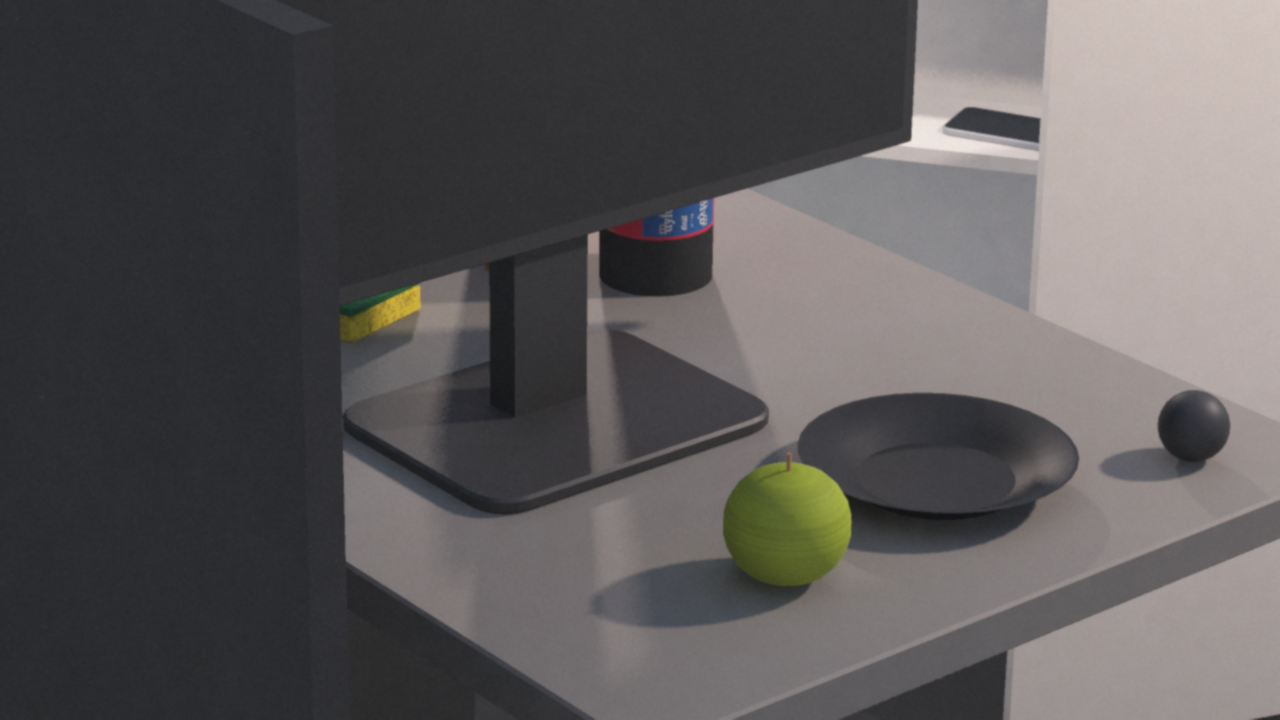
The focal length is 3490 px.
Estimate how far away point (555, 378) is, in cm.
210.5
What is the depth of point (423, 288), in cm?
230.3
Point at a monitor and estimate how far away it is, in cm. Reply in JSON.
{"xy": [562, 163], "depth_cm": 203.9}
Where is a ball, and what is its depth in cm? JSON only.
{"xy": [1193, 425], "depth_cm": 204.8}
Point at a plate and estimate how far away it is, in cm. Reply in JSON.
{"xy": [939, 454], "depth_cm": 206.9}
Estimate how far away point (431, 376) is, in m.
2.17
